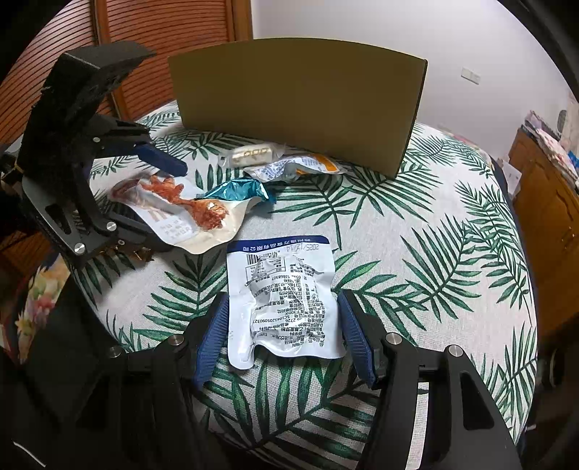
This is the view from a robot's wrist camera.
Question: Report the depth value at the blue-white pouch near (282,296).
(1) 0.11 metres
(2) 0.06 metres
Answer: 1

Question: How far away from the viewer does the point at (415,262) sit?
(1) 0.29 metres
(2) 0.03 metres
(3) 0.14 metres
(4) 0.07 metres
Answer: 3

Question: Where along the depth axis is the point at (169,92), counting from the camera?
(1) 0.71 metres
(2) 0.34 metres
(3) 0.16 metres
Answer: 1

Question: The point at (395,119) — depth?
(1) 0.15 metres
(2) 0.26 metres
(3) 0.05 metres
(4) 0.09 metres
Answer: 1

